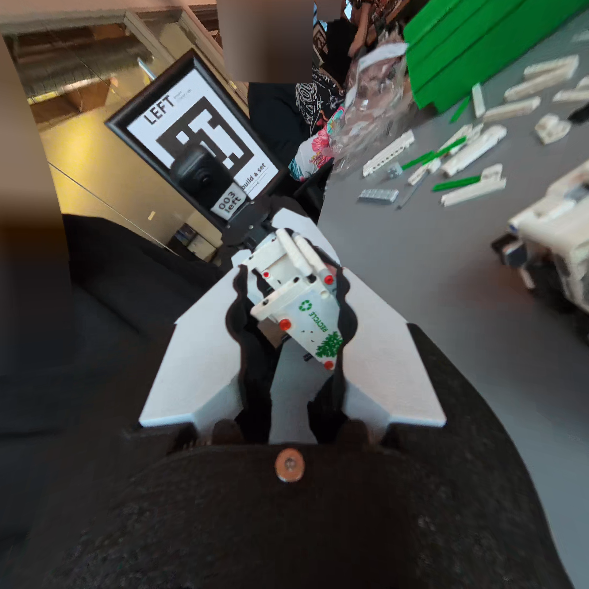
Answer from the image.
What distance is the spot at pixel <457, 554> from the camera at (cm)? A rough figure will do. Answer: 4 centimetres
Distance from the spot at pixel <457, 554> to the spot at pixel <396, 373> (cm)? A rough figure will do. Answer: 4 centimetres
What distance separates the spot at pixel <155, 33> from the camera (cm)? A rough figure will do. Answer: 265 centimetres
